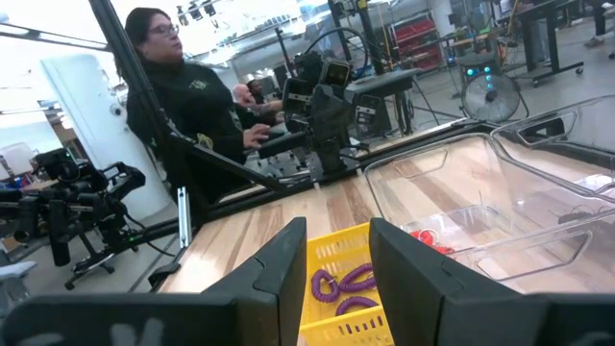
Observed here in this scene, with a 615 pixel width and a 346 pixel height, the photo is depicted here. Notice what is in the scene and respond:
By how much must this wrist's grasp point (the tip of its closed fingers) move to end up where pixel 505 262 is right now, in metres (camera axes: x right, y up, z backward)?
(0.202, -0.076, -0.225)

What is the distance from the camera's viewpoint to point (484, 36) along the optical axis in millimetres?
4109

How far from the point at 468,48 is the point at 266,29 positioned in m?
2.716

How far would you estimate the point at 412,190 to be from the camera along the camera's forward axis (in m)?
0.573

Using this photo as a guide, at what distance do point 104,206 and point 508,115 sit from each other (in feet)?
11.636

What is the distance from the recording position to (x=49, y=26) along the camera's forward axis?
11.007ft

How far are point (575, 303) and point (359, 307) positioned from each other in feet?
1.096

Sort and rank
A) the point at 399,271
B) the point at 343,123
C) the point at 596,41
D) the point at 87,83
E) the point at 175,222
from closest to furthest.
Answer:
the point at 399,271, the point at 343,123, the point at 175,222, the point at 87,83, the point at 596,41

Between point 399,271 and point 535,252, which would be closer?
point 399,271

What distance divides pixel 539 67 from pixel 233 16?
13.527 feet

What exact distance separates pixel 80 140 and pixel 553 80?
18.973ft

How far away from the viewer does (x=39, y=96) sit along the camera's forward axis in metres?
3.517

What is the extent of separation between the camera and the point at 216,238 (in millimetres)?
677

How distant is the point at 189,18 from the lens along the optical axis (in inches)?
160.67

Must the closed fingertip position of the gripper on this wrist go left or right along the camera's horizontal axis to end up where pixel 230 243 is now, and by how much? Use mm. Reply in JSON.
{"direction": "left", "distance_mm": 169}

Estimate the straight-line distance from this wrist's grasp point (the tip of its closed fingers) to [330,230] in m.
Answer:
0.436

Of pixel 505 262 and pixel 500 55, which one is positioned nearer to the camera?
pixel 505 262

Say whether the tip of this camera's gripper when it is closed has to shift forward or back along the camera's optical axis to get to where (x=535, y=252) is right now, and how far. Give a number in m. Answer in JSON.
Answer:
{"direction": "forward", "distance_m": 0.225}

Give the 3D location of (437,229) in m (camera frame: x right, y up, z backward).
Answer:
(0.180, -0.075, -0.435)

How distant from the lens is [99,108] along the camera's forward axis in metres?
3.629

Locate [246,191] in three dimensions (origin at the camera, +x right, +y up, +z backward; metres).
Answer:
(-0.172, -0.044, -0.861)

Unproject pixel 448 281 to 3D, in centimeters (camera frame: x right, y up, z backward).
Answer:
(2.8, -2.1, -6.3)

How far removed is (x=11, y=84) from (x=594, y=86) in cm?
621.5

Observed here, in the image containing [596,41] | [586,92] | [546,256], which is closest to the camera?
[546,256]

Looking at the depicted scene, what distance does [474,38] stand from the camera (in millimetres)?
4136

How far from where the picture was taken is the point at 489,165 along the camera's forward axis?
56.0 centimetres
